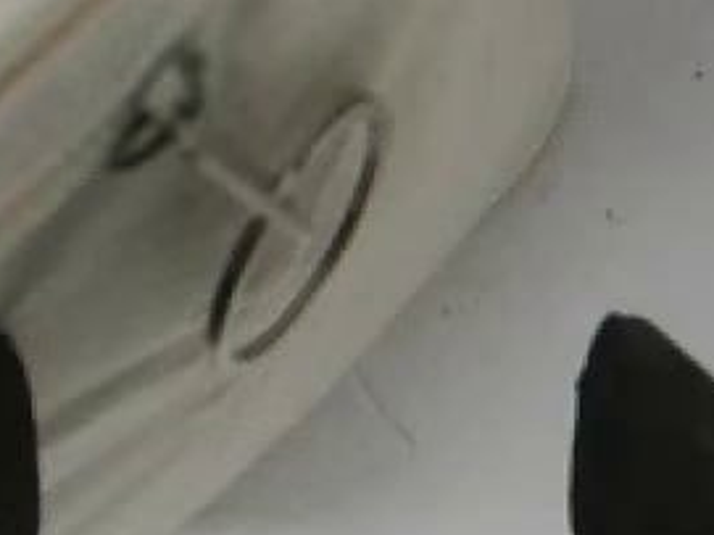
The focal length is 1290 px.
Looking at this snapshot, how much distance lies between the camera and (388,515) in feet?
0.629

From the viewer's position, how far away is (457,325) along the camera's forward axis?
0.191 meters

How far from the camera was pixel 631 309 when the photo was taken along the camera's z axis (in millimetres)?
186

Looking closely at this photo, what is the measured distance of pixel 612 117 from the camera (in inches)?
7.37

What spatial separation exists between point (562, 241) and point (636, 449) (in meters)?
0.088

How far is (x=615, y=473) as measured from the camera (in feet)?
0.355

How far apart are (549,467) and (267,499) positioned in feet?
0.138

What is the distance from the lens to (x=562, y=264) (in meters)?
0.188

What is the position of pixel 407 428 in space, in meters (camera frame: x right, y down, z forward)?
(0.007, 0.023, 0.192)

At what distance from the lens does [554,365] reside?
0.188 metres

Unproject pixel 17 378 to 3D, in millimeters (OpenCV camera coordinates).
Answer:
(-29, 10, 113)

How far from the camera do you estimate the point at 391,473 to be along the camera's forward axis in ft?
0.630

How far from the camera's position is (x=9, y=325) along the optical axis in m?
0.110

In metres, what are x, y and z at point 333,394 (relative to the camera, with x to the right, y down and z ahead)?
(-0.004, 0.019, 0.195)
